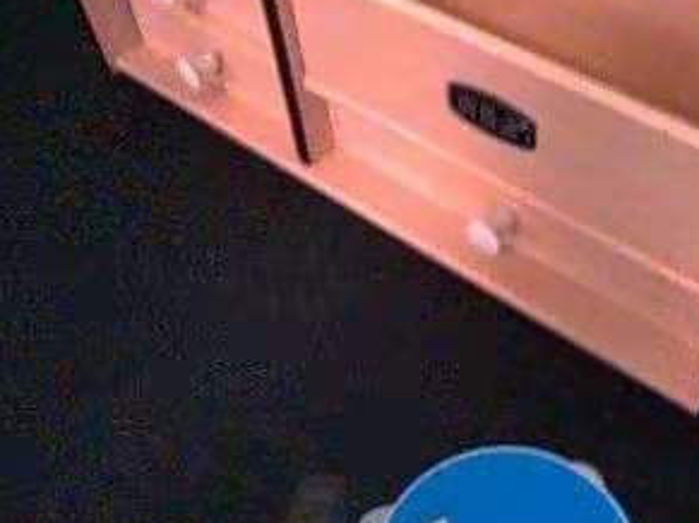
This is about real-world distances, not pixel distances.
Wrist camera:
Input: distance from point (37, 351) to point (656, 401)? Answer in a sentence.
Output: From point (37, 351) to point (656, 401) it is 7.5in.
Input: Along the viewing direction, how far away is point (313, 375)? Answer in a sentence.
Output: Point (313, 375) lies at roughly 11.5in from the camera.
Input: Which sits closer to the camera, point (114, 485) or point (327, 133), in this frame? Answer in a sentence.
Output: The nearer to the camera, of point (114, 485) and point (327, 133), is point (114, 485).
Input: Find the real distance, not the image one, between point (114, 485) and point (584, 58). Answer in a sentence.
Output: A straight line from point (114, 485) to point (584, 58) would be 7.4in long.
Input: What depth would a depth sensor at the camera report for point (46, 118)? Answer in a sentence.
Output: In this image, the depth of point (46, 118) is roughly 15.2in.
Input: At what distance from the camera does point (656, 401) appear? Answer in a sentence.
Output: Point (656, 401) appears at a camera distance of 10.5in.
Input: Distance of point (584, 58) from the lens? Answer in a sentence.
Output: From the lens, point (584, 58) is about 11.5in away.
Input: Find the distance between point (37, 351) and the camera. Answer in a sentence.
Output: In this image, the depth of point (37, 351) is roughly 12.3in.
